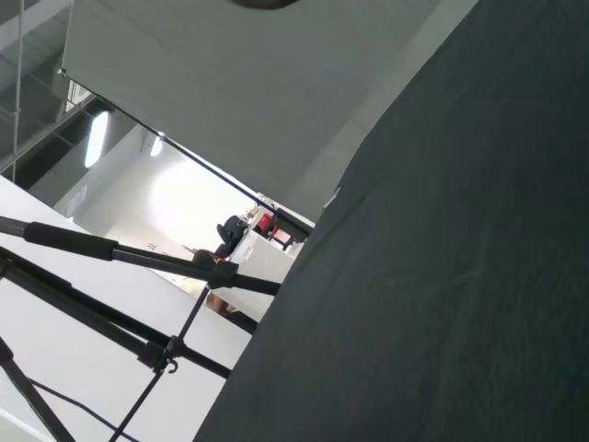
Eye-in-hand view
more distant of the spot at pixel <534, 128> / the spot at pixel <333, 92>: spot at pixel <333, 92>
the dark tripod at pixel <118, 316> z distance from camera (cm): 98
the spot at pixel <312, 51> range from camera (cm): 182
